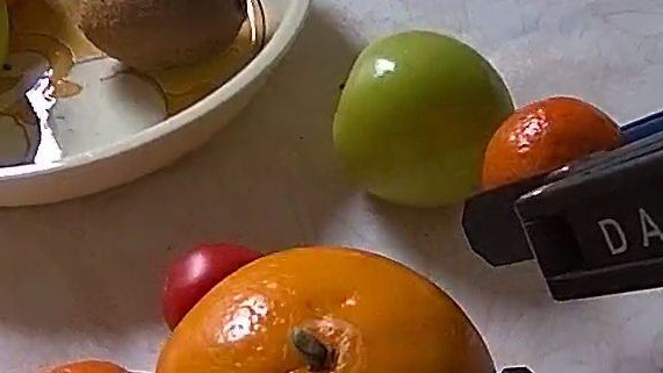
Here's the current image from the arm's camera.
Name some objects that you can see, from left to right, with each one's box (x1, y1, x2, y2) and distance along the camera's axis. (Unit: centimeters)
red tomato: [161, 243, 261, 330]; 23.2 cm
green apple: [332, 31, 514, 207]; 25.2 cm

